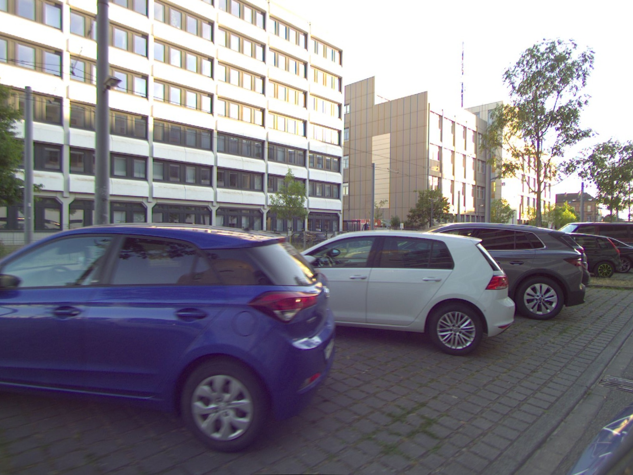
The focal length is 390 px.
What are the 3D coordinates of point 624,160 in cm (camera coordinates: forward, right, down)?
(2188, 1660, -403)

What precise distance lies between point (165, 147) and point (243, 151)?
8120mm

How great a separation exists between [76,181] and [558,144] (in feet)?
93.7

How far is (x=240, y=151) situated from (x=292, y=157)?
23.2 feet

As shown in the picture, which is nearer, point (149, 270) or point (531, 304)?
point (149, 270)

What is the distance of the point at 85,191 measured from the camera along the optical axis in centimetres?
2782

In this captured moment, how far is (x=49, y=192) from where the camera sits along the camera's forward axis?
26194mm

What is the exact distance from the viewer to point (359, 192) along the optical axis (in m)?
66.9

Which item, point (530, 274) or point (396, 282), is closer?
point (396, 282)

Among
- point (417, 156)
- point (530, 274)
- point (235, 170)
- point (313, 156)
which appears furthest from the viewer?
point (417, 156)

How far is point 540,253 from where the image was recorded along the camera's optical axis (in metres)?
7.00

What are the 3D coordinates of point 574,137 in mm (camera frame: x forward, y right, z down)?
(11808, 7559, -2831)

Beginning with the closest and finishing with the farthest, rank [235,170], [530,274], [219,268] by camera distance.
[219,268] → [530,274] → [235,170]

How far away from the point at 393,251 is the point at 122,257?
339 centimetres

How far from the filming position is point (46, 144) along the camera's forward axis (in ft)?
85.7

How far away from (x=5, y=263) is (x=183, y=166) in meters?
32.4

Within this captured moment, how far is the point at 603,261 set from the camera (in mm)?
13396

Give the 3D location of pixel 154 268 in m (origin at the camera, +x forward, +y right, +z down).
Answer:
(2.84, -1.19, 0.22)

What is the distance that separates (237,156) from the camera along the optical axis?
122 feet

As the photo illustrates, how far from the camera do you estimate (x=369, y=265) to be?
516 centimetres

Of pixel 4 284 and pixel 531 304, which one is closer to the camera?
pixel 4 284

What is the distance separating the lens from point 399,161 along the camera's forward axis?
6130 centimetres

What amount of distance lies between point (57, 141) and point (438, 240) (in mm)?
29377
